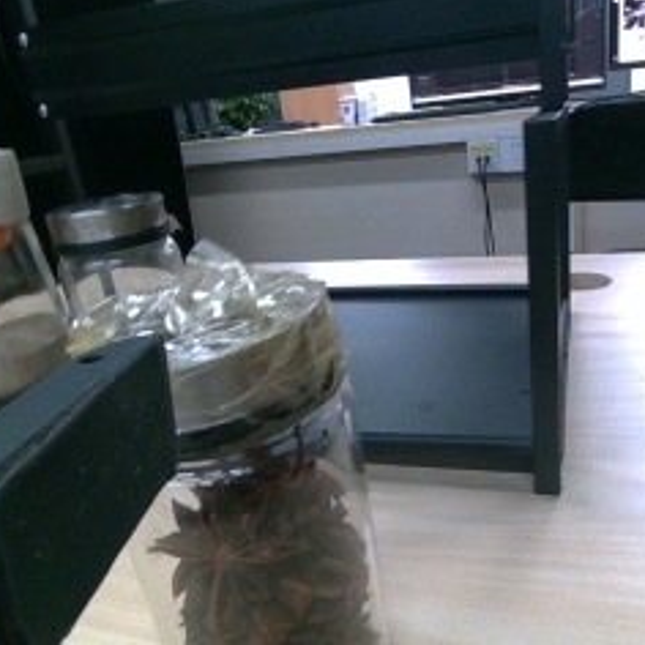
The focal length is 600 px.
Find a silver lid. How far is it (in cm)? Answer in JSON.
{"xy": [127, 214], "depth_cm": 29.4}
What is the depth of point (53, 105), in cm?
48.4
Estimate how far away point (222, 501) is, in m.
0.136
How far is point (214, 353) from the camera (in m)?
0.115
